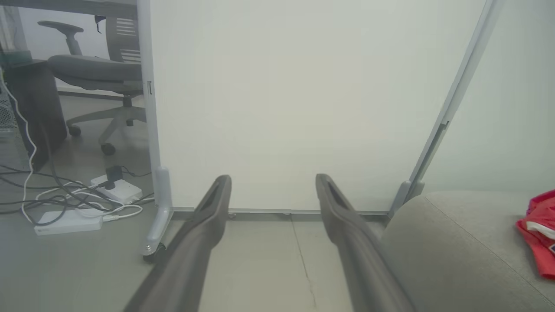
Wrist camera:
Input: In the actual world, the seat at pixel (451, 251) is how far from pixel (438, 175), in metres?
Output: 0.556
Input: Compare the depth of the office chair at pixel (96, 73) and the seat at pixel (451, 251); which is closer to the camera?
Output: seat
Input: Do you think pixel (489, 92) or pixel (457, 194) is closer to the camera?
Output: pixel (457, 194)
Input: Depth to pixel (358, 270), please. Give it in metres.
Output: 0.060
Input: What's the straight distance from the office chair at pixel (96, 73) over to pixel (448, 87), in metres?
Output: 1.516
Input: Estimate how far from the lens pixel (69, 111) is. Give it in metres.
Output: 1.623
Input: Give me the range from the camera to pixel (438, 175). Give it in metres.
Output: 0.888
